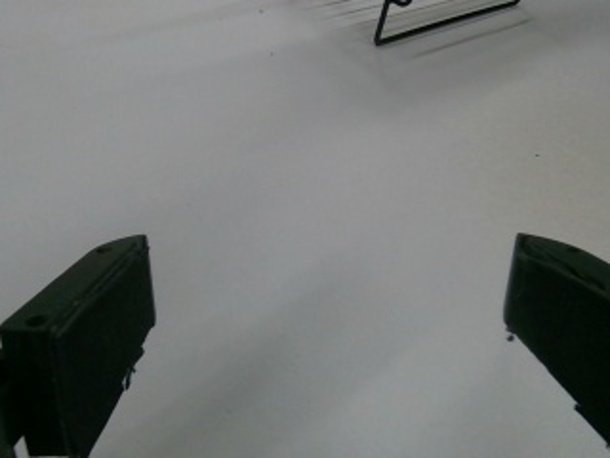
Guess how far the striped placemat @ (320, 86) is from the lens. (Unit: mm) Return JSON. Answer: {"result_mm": null}
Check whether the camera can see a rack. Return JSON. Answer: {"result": true}
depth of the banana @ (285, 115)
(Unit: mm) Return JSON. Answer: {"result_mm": null}
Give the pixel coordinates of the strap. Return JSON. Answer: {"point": null}
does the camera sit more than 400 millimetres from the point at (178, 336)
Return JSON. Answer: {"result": false}
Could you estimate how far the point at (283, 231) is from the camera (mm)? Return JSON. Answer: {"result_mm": 193}
